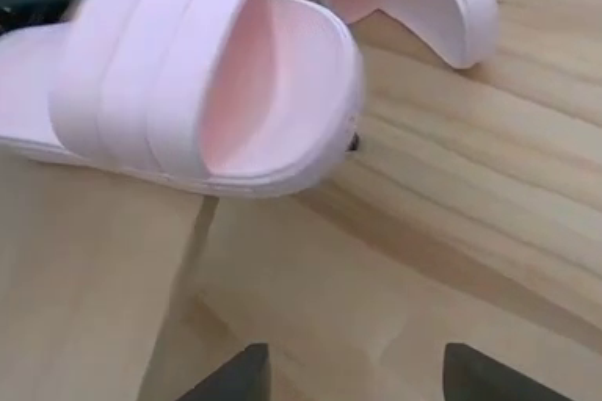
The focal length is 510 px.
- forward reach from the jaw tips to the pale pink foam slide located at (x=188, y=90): 0.120 m.
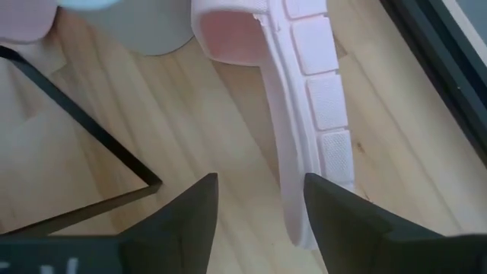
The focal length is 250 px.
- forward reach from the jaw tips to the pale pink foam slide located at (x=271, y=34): 0.021 m.
